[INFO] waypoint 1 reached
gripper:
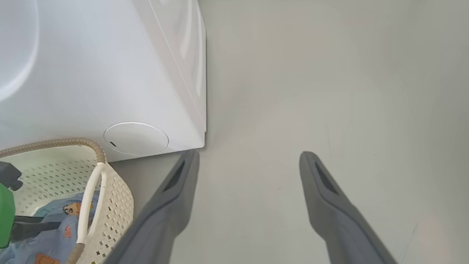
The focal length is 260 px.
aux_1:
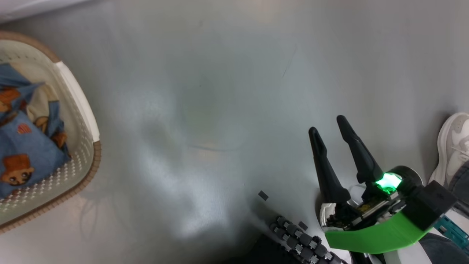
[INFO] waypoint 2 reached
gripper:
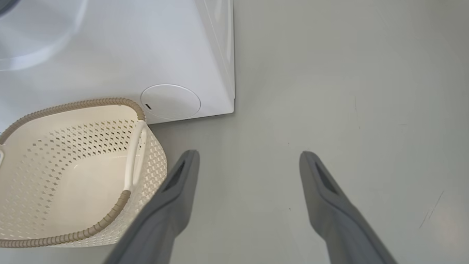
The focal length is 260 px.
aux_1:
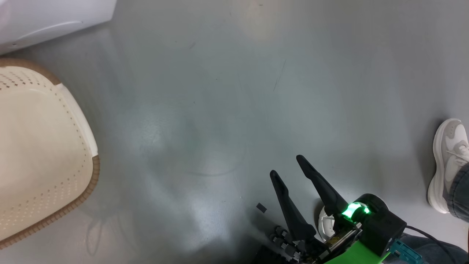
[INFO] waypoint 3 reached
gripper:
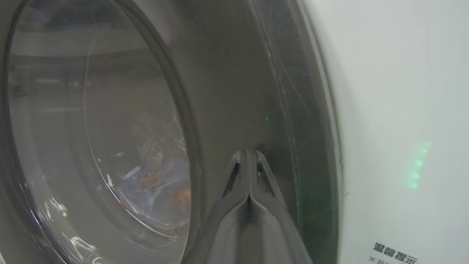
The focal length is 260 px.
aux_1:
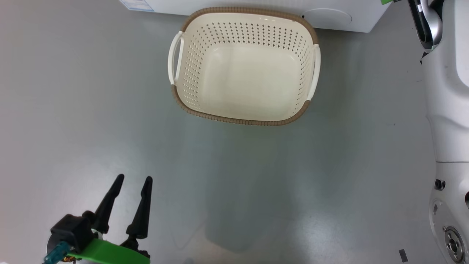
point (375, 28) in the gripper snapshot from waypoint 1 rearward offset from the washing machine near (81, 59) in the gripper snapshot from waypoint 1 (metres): 0.316
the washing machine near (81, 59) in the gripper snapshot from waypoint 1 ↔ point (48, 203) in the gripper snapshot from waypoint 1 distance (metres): 0.327
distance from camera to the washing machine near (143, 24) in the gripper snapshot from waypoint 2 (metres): 0.315
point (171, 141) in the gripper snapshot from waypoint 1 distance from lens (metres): 0.457
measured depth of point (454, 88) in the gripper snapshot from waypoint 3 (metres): 0.076
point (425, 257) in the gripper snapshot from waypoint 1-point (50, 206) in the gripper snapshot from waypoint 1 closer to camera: point (425, 257) in the gripper snapshot from waypoint 1
